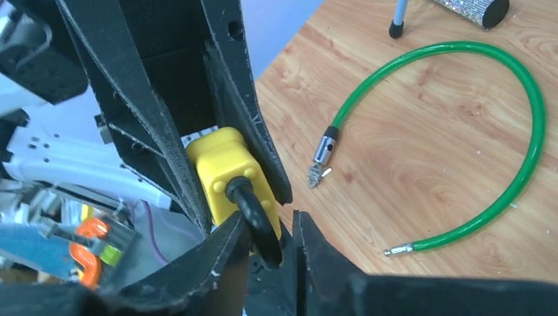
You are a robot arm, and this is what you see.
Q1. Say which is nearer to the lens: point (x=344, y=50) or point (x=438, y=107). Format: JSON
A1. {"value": "point (x=438, y=107)"}

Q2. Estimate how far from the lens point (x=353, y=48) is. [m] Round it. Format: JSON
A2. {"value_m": 0.62}

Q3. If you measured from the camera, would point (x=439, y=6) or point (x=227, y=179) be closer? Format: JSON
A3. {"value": "point (x=227, y=179)"}

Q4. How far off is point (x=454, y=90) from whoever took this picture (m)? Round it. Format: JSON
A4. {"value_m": 0.46}

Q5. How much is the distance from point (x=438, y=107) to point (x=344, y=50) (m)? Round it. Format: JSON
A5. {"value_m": 0.22}

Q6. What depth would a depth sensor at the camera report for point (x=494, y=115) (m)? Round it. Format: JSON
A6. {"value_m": 0.41}

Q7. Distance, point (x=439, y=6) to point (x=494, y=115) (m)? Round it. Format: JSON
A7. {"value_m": 0.21}

